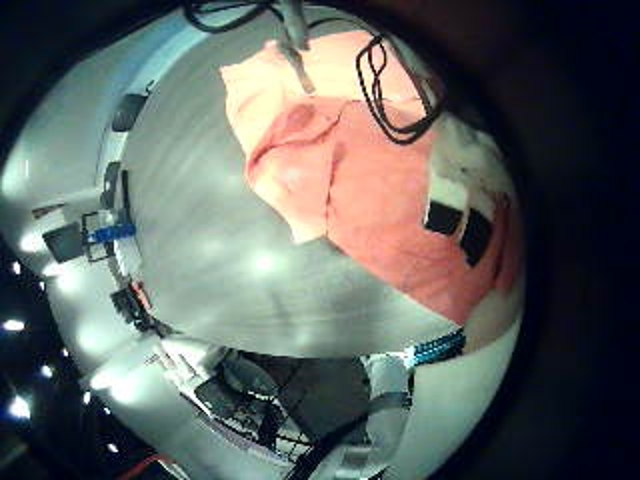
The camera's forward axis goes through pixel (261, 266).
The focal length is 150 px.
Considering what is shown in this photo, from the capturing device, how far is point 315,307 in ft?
0.831

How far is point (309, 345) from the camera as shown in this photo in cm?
28.4

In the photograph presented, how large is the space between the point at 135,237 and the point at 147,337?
4.385 meters

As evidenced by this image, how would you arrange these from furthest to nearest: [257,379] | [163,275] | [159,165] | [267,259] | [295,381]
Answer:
[295,381] → [257,379] → [163,275] → [159,165] → [267,259]

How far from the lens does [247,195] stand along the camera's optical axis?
25.7 centimetres

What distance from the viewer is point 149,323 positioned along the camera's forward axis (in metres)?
3.435

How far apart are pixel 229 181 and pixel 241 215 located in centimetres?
7.5

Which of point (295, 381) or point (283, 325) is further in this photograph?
point (295, 381)

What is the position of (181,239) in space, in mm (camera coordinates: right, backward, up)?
(-233, -405, 80)

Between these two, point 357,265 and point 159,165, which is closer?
point 357,265

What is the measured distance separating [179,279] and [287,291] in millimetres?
391

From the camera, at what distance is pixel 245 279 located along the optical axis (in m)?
0.319

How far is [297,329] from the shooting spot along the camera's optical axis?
0.942ft

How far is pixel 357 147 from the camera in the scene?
0.124 meters

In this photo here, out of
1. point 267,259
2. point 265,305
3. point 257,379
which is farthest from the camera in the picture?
point 257,379

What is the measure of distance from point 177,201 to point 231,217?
0.695 ft

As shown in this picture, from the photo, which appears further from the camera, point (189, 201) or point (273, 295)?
point (189, 201)

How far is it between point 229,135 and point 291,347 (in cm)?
47.2

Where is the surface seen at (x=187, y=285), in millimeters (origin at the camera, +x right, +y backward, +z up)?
(-240, -459, -62)

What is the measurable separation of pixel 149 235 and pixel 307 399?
2394 millimetres

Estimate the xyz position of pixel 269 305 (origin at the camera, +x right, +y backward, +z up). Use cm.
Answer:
(1.8, -30.6, -8.1)

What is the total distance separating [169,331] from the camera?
2769 mm

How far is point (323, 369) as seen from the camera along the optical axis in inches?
49.65
